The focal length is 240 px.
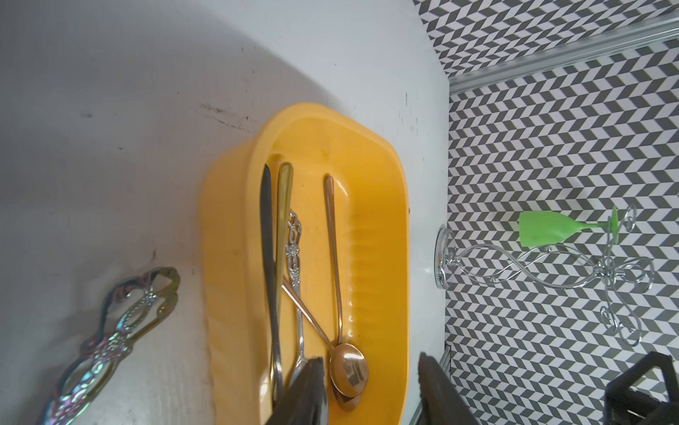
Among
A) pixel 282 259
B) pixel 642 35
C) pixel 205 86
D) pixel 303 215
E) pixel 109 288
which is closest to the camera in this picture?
pixel 109 288

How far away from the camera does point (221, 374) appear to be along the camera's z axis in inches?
5.28

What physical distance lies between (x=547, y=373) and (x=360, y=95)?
2.451 feet

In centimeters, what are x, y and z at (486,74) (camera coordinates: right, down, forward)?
(33.8, -38.6, 63.6)

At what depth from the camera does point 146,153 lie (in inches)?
4.64

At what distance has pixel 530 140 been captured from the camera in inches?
23.80

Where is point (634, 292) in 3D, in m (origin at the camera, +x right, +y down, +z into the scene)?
(0.594, 0.127, 0.510)

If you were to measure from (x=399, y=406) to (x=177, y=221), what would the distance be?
9.16 inches

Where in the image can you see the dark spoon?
(267, 235)

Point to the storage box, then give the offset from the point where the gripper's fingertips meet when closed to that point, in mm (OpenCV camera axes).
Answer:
[382, 235], offset (23, -43, 147)

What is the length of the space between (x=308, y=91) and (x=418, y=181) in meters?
0.325

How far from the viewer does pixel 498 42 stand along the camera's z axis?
0.533m

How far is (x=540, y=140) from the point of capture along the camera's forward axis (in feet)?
1.945

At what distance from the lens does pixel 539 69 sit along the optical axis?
590 millimetres

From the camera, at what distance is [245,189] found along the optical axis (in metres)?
0.106

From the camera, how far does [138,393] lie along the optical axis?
0.115 m

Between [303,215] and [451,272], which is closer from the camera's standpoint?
[303,215]

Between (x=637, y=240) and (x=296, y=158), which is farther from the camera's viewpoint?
(x=637, y=240)

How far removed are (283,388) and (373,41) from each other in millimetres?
380
